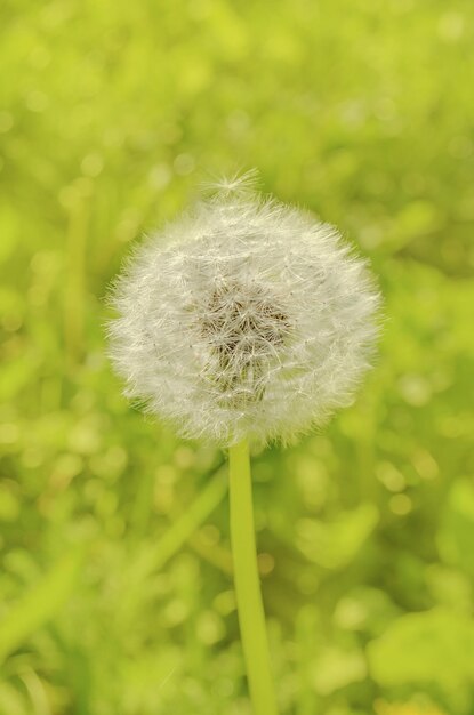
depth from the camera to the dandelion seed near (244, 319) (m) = 0.207
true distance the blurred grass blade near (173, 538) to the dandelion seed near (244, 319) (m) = 0.119
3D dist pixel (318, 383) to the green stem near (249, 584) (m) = 0.033
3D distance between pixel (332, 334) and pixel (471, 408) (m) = 0.143
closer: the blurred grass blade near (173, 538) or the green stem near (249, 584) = green stem
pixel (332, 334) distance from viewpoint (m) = 0.215
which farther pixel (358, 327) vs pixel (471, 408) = pixel (471, 408)
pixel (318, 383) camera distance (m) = 0.213
